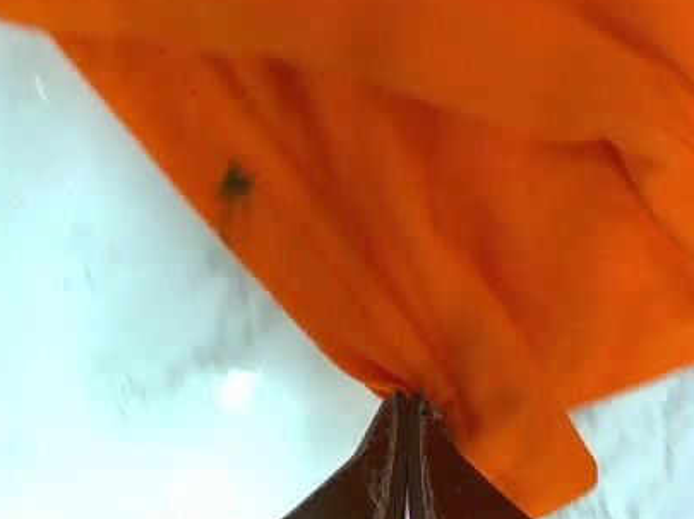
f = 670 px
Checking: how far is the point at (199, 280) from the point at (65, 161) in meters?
approx 0.033 m
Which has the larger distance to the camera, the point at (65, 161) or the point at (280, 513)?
The more distant is the point at (280, 513).
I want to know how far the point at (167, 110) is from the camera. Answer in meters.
Approximately 0.131 m.
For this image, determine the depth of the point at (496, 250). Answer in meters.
Depth: 0.154 m.
